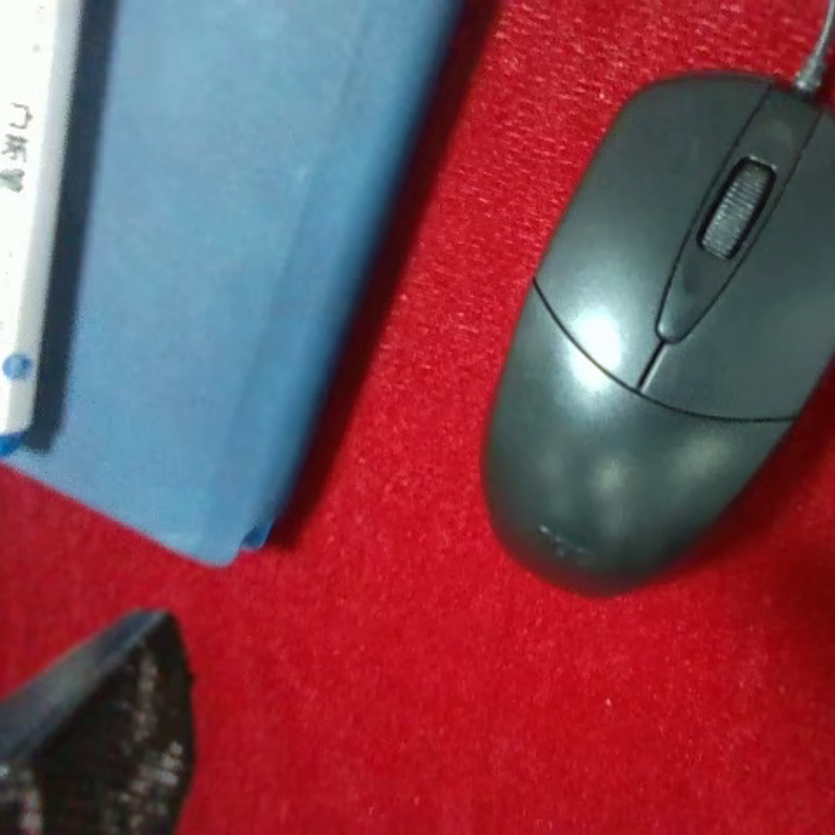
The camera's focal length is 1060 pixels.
In normalised coordinates running from -1 at the right edge to +1 at the left edge, is the mouse's horizontal coordinate positive or negative?
Negative.
Which side edge, left or right, could the notebook cover at column 230, row 183 reach only after the longer sideways trip?
Right.
Swinging the camera right or left would put the mouse farther from the centre of view. Which is it?
Left.
